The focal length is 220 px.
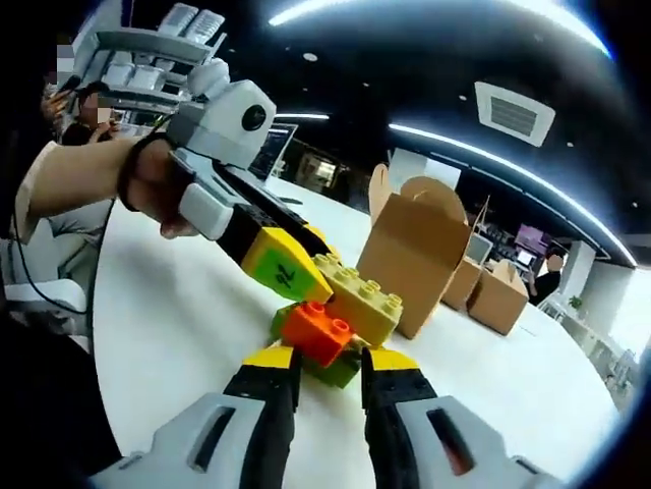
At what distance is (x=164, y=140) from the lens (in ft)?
0.357

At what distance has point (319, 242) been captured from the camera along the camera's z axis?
161 millimetres

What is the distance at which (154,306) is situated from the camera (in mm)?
112

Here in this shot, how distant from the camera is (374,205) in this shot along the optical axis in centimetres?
23.7

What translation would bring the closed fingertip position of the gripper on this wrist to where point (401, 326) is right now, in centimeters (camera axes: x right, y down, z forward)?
(6.1, 2.7, 7.4)

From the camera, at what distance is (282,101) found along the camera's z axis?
4307mm

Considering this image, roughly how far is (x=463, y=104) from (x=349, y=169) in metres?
3.461

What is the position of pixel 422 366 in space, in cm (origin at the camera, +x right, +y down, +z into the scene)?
(8.4, 10.9, 16.0)

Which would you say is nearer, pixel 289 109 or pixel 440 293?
pixel 440 293

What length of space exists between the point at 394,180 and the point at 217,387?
568.6cm

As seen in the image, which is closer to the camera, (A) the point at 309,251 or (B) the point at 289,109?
(A) the point at 309,251

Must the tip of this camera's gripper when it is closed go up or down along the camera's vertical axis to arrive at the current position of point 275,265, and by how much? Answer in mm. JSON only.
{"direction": "up", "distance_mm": 46}

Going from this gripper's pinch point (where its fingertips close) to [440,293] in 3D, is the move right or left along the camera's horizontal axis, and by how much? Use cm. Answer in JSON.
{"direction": "right", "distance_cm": 9.2}

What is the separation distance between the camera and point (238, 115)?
4.80 inches

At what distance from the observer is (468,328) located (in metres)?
0.262

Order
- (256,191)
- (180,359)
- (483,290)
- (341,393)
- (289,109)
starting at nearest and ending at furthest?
1. (180,359)
2. (341,393)
3. (256,191)
4. (483,290)
5. (289,109)

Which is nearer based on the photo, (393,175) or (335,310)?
(335,310)

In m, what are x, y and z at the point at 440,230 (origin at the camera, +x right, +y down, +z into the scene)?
(0.104, -0.014, 0.183)

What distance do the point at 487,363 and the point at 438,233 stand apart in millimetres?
183

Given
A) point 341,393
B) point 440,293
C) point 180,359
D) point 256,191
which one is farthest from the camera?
point 440,293

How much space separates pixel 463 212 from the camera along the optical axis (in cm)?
17.3

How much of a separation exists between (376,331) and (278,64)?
4.182 metres

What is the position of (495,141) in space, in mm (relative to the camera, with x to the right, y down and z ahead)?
(2516, -1596, 2245)

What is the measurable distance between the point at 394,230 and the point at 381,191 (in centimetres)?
6.0

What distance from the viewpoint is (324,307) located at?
112 mm

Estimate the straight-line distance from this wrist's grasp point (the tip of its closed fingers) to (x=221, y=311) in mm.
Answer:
97

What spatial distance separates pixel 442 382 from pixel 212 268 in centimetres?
24.5
